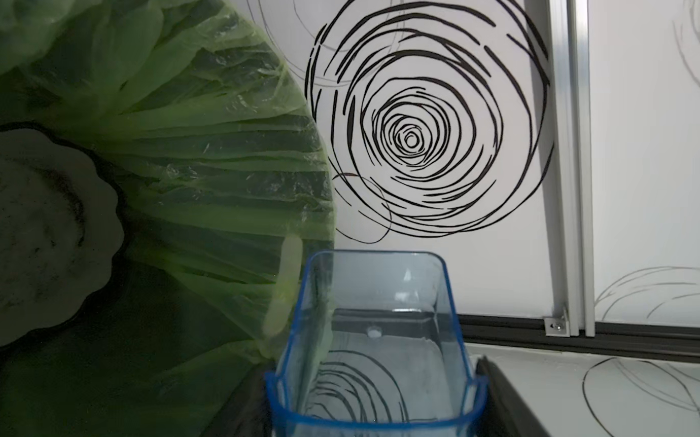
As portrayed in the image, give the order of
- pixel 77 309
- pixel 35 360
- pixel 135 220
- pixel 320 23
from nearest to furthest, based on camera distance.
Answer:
pixel 35 360 → pixel 77 309 → pixel 135 220 → pixel 320 23

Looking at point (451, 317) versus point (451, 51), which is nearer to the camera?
point (451, 317)

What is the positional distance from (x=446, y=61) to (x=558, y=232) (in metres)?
0.246

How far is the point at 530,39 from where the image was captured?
31.4 centimetres

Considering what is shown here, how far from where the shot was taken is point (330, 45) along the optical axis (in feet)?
1.299

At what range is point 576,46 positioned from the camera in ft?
0.908

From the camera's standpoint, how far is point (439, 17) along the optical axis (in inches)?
13.17

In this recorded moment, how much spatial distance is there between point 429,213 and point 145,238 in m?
0.337

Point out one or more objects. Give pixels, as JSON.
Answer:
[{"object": "clear blue-tinted plastic tray", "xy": [371, 357]}]

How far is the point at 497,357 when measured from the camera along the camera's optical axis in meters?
0.518

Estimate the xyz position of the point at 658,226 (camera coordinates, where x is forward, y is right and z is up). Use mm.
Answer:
(368, 355, -9)

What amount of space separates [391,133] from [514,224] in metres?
0.197

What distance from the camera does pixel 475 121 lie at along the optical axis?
1.252ft

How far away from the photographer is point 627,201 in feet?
1.194

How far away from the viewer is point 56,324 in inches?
10.50

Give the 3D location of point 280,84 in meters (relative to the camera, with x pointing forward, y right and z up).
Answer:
(0.195, -0.040, 0.073)

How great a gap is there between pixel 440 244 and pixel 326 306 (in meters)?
0.392

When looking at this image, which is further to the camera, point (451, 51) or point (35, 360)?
point (451, 51)
